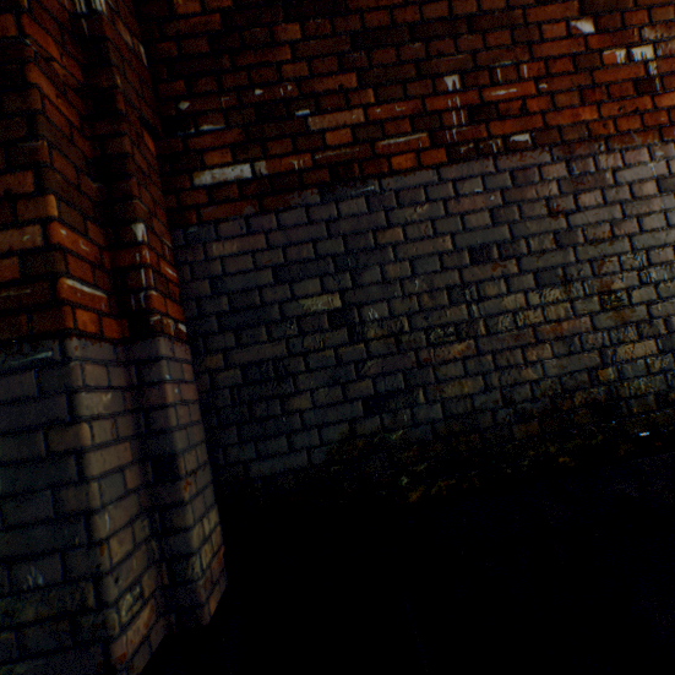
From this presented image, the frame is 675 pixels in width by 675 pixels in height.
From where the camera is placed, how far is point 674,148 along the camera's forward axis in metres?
2.16

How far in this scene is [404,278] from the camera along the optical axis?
2022mm

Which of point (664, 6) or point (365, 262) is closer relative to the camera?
point (365, 262)

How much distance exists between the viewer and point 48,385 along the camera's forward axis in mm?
1220

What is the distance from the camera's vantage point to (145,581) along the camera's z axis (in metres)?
1.34

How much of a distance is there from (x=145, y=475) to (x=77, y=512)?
11.8 inches

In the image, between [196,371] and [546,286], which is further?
[546,286]

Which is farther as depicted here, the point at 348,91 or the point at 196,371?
the point at 348,91

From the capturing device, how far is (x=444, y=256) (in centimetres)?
204

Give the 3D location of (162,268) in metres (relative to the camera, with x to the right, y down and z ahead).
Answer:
(-0.76, -0.30, 1.72)

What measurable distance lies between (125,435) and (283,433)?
712 mm

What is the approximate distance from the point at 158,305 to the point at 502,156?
188 centimetres

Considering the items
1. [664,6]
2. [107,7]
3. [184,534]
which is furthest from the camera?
[664,6]

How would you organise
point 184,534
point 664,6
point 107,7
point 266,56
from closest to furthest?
1. point 184,534
2. point 107,7
3. point 266,56
4. point 664,6

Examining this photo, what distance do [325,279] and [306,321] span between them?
0.23 meters

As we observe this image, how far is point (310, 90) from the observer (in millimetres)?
2072

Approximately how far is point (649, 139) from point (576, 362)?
4.26 feet

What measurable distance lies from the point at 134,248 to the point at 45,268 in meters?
0.36

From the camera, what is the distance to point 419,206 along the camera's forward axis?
206 centimetres

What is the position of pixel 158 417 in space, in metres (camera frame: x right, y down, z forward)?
(-0.69, 0.31, 1.50)

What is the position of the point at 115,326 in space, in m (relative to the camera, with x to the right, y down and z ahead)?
(-0.86, -0.04, 1.53)

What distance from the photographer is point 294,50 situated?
2.06 m

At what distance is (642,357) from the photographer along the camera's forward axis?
2.03 m
